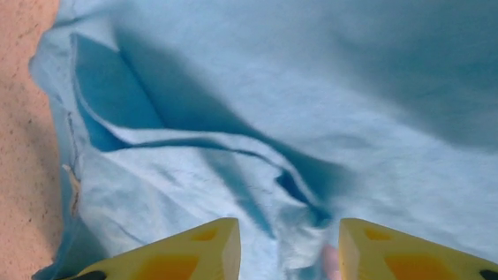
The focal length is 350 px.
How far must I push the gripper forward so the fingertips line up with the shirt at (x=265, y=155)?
60 millimeters
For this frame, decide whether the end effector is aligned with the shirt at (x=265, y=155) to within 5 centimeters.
yes
